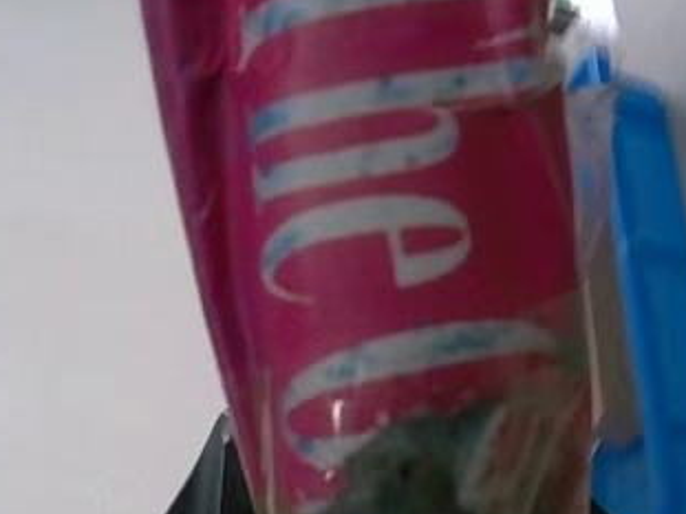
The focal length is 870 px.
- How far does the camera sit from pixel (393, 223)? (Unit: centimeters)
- 5.7 cm
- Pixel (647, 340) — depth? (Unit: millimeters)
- 478 mm
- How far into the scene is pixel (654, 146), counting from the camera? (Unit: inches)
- 22.7 in
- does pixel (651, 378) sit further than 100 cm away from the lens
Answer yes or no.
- no
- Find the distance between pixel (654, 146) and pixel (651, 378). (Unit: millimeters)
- 178 mm
